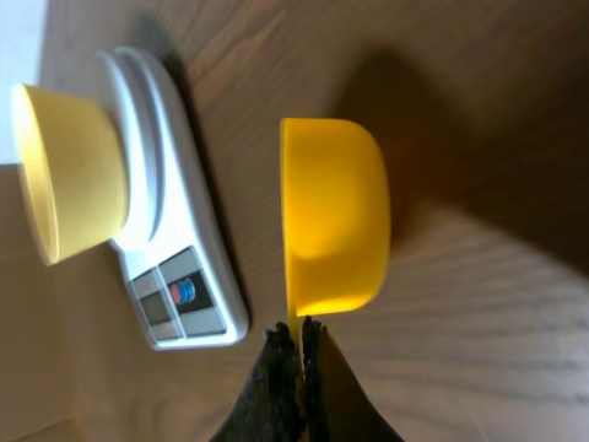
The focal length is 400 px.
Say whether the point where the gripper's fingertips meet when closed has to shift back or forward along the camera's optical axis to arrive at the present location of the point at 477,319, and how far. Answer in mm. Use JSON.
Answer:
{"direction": "forward", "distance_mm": 32}

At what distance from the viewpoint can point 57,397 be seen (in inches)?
34.28

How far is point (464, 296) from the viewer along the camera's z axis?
12.9 centimetres

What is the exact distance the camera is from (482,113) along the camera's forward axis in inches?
4.56

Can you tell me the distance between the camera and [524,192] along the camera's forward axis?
0.364 ft

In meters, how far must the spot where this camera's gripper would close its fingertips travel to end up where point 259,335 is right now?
0.138

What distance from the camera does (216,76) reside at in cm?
22.3

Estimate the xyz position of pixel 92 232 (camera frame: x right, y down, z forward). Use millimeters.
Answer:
(-132, 8, 258)

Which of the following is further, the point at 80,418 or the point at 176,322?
the point at 80,418

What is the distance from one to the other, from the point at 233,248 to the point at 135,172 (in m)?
0.078

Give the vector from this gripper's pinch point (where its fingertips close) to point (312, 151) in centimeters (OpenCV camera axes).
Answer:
(0.6, -5.3, 1.3)

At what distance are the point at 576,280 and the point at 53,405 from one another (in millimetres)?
1046

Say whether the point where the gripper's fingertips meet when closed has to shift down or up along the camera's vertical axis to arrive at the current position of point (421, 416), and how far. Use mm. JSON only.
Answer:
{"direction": "down", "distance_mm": 39}

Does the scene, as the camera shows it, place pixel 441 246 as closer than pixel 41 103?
Yes

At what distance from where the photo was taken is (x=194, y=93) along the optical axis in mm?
245

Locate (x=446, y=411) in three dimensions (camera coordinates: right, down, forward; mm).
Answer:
(53, 67, 141)

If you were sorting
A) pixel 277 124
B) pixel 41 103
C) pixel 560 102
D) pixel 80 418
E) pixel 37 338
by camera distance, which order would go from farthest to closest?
pixel 37 338
pixel 80 418
pixel 41 103
pixel 277 124
pixel 560 102

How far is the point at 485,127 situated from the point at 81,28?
44.6 cm

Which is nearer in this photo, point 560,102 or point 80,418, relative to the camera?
point 560,102

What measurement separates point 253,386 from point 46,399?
1023 millimetres

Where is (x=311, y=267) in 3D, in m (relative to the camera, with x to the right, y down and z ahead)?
(0.004, 0.012, 0.101)

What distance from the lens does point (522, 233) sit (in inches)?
4.44

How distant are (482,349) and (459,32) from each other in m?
0.097

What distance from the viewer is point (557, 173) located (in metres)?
0.104

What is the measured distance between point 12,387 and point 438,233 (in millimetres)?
1013

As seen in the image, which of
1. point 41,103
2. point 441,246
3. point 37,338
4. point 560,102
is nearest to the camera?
point 560,102

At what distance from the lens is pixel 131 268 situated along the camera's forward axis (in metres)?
0.322
